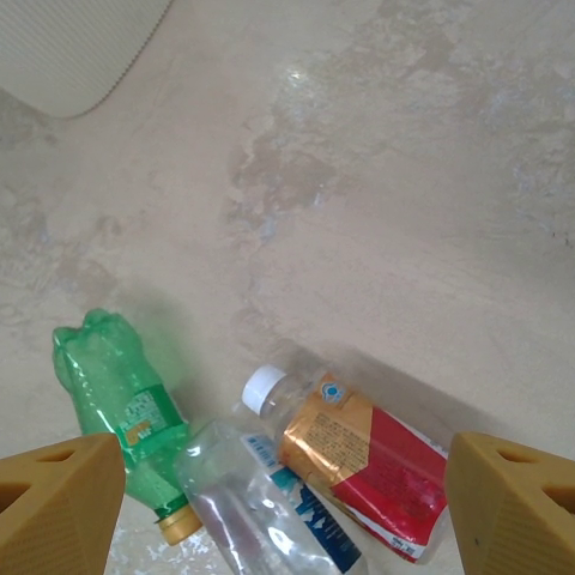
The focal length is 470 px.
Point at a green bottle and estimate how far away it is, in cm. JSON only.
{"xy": [117, 392], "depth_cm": 30.5}
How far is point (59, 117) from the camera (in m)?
0.47
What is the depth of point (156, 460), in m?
0.30
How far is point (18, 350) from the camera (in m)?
0.41
